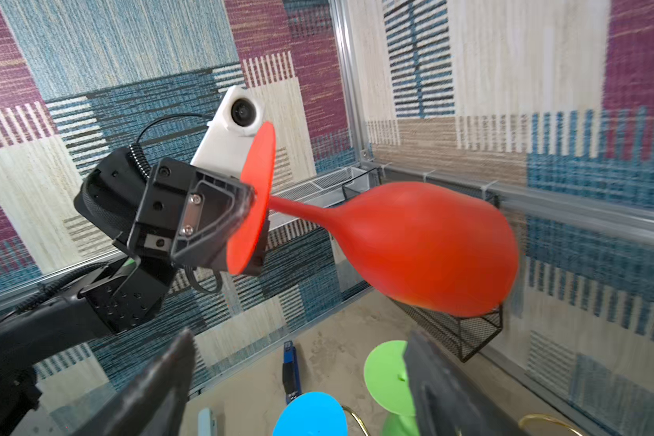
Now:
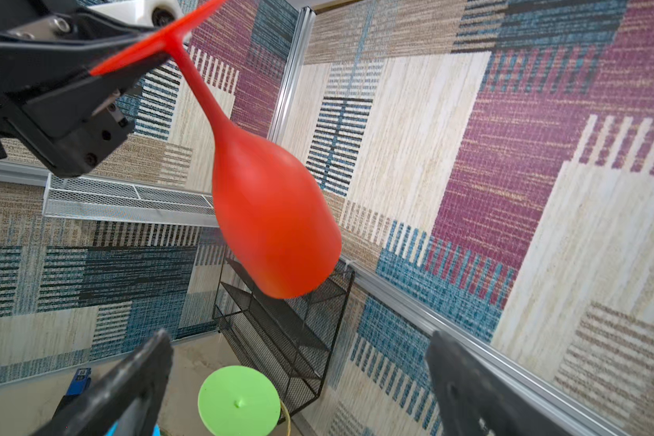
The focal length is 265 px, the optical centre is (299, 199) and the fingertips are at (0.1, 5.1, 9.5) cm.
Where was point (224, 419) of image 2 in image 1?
[392, 393]
